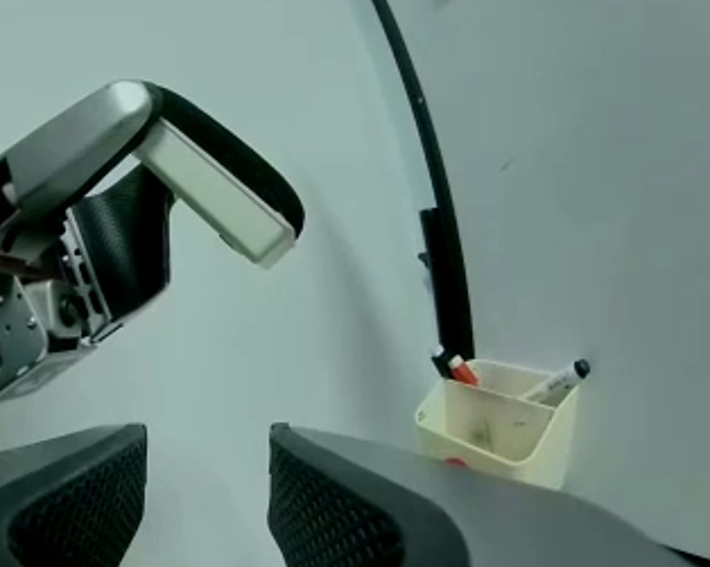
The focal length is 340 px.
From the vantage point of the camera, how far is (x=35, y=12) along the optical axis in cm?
37.5

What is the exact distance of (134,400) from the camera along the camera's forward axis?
1.792 feet

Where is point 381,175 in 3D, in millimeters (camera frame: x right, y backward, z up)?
(86, -1010, 311)

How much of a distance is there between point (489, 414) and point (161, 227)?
317 millimetres

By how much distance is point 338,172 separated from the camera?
2.953 feet

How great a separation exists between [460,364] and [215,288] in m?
0.502

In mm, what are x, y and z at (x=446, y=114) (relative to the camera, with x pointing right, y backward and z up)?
(102, -345, 167)

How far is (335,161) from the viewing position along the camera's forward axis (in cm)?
89.8

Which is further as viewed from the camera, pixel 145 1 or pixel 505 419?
pixel 145 1

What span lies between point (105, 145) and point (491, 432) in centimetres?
36.9

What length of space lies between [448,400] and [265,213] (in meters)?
0.300

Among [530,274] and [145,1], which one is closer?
[530,274]

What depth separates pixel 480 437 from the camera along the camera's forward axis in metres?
0.333

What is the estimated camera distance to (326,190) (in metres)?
0.871

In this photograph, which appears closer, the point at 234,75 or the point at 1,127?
the point at 1,127

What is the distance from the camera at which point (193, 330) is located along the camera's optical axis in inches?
24.85

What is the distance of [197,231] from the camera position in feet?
2.098

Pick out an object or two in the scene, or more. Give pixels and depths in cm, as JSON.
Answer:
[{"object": "eraser", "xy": [222, 181], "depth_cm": 12.5}]
